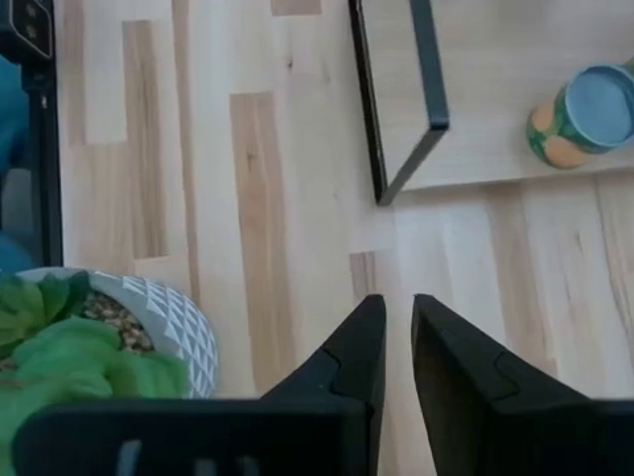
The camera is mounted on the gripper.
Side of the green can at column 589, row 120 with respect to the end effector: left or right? right
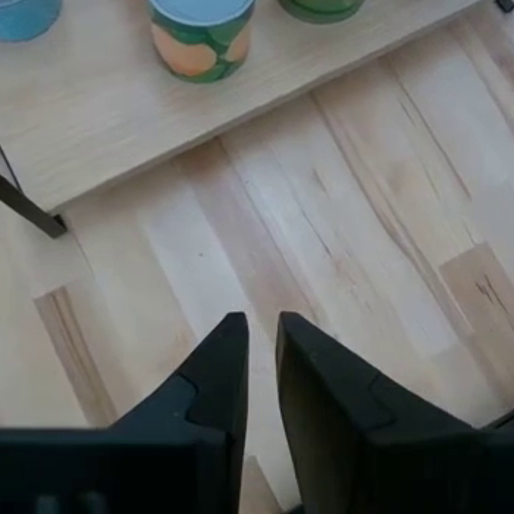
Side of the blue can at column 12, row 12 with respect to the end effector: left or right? left
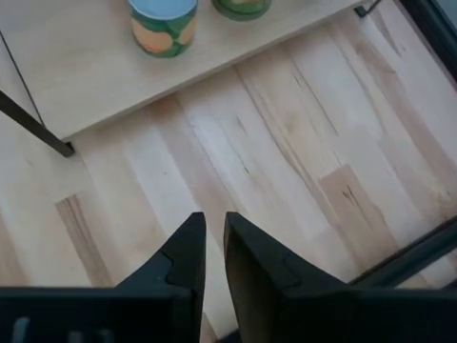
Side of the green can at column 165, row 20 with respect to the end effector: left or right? left
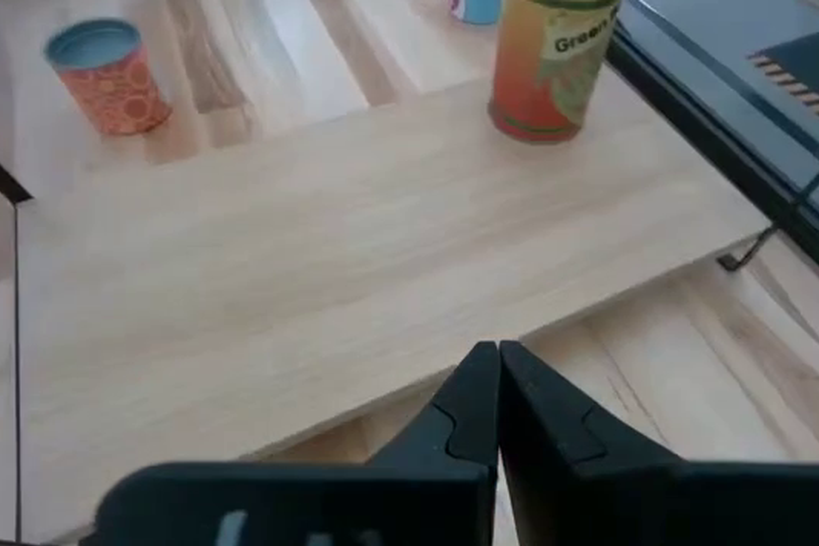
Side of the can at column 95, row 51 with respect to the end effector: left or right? left
